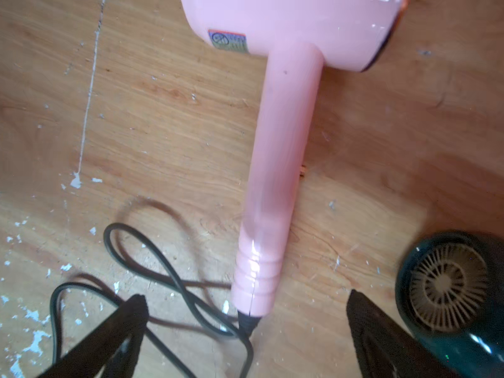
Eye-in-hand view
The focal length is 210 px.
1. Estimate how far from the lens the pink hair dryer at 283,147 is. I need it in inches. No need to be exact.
Approximately 5 inches.
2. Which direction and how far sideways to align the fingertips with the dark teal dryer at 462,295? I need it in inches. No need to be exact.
Probably 5 inches to the right.
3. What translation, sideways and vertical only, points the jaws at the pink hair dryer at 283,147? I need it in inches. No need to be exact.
Move the gripper 1 inch to the right and 2 inches up.
